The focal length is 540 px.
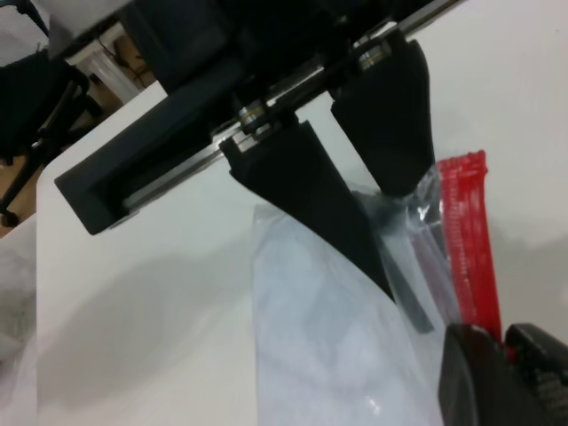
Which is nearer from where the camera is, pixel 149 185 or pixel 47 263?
pixel 149 185

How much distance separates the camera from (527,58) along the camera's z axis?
0.377 meters

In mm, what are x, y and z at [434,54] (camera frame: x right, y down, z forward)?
(122, -129, 429)

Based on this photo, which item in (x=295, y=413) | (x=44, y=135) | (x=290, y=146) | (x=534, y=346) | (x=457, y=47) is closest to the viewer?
(x=534, y=346)

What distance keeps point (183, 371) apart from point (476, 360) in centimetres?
31.4

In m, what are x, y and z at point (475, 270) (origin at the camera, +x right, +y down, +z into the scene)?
(0.043, 0.012, 0.120)

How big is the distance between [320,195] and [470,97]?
25.5 centimetres

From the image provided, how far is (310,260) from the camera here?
37.7cm

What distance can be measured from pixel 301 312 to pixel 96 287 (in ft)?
0.754

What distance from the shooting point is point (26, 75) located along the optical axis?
2.330 metres

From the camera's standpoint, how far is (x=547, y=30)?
38.2 cm

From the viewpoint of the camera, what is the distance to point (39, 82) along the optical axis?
2.235 metres

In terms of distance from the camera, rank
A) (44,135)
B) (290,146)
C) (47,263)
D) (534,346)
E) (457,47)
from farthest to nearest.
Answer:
(44,135)
(47,263)
(457,47)
(290,146)
(534,346)

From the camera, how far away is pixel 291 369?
1.116 feet

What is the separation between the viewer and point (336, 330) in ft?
1.107

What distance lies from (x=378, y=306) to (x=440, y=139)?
130 millimetres

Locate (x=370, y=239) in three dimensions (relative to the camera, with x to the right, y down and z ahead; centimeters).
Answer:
(3.1, 0.7, 18.2)

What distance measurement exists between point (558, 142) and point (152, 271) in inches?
12.79

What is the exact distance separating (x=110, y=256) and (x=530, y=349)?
450mm

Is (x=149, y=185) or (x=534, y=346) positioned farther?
(x=149, y=185)

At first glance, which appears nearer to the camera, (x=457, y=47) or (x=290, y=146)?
(x=290, y=146)

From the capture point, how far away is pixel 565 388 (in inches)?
4.10

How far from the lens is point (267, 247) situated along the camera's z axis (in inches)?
16.02
